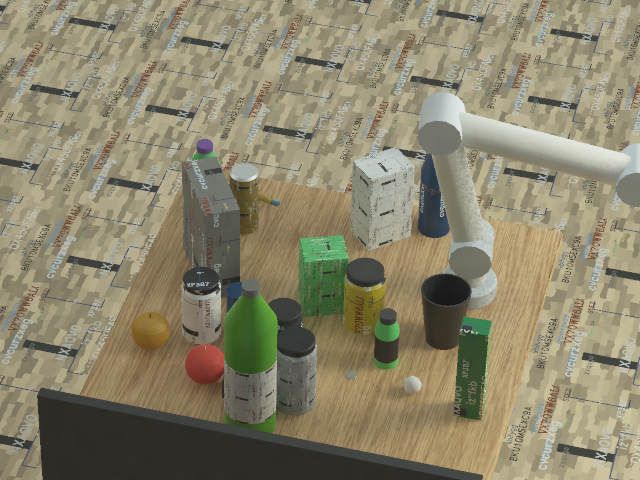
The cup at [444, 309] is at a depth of 4.60 m.
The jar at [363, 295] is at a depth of 4.63 m.
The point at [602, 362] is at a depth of 5.72 m.
